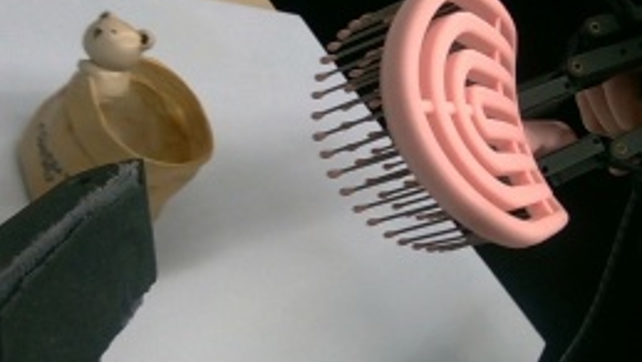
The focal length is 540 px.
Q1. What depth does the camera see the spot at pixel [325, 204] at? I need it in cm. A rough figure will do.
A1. 48 cm

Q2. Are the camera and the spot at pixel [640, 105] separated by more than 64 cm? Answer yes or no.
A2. no

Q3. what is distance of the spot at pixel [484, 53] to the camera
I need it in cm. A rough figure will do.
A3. 16 cm

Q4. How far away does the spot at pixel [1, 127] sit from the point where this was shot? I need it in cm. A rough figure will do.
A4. 31 cm

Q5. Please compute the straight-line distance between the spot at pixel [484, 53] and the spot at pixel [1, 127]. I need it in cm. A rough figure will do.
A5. 27 cm

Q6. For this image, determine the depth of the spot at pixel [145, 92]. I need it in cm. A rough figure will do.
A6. 31 cm

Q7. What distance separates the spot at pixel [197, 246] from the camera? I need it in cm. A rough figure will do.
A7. 35 cm

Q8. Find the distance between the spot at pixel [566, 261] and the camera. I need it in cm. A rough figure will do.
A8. 122 cm

